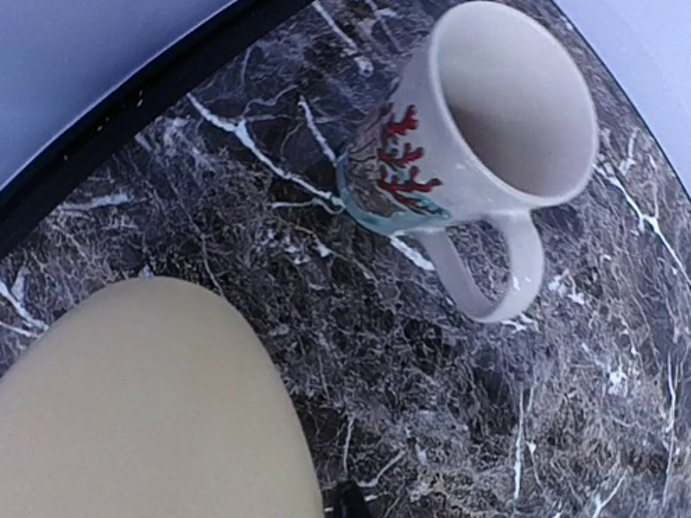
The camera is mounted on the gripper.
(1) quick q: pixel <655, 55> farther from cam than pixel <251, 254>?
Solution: yep
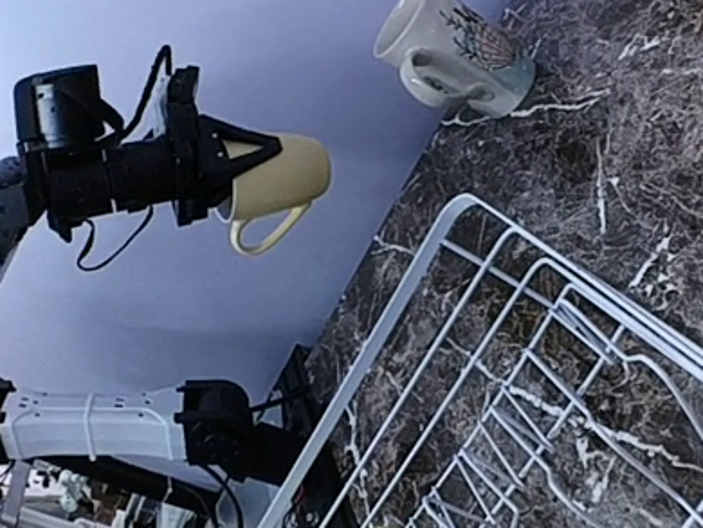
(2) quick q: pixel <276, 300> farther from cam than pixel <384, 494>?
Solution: yep
